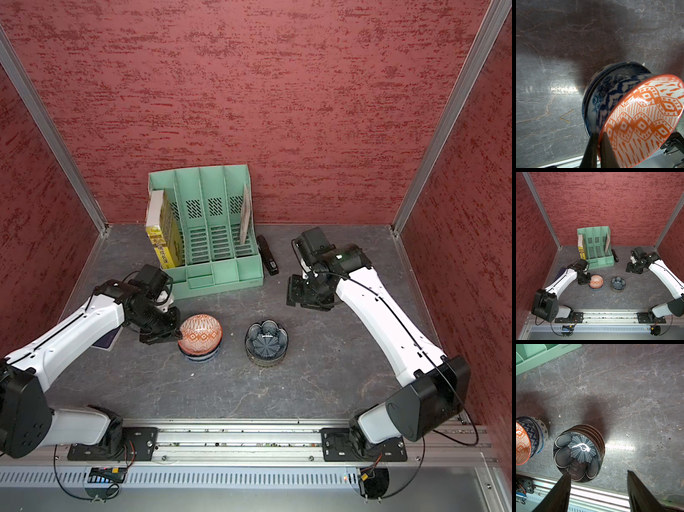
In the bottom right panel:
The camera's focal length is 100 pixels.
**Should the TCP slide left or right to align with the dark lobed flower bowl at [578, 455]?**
left

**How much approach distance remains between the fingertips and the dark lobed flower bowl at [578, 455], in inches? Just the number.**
5.4

